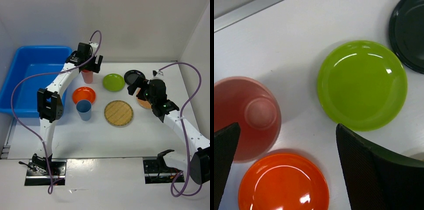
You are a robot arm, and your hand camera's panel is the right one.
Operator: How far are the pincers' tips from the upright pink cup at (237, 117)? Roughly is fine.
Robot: 14 cm
